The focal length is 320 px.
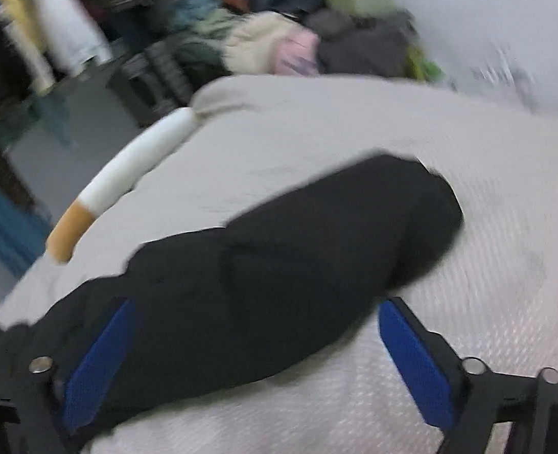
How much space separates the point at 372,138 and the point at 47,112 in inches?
62.25

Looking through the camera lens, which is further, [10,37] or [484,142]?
[10,37]

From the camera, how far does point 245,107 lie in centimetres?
60.3

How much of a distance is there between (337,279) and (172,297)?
0.119 meters

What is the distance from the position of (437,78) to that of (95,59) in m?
1.421

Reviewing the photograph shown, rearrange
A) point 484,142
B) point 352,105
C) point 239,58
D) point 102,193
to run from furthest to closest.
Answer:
point 239,58
point 102,193
point 352,105
point 484,142

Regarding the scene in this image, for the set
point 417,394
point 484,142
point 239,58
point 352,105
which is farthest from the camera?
point 239,58

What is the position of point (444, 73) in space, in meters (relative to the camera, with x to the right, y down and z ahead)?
(0.761, -0.675, 1.153)

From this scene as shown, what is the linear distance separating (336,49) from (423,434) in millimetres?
1251

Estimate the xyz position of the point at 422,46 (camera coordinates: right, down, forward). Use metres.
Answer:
(0.674, -0.806, 1.158)

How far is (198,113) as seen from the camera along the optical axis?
712mm

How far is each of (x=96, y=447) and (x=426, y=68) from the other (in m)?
1.562

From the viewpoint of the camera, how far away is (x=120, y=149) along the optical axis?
6.522 ft

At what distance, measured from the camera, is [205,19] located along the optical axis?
1415 mm

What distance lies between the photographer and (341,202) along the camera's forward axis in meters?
0.245

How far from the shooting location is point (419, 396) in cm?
8.4

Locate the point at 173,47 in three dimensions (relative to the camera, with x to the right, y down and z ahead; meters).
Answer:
(-0.565, -0.981, 1.451)

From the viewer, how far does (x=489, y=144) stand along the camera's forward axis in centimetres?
28.8

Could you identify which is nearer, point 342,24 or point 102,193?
point 102,193

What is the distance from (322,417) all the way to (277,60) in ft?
4.728

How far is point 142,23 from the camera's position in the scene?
1.433m

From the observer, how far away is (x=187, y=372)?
207mm

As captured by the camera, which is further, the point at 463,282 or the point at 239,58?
the point at 239,58
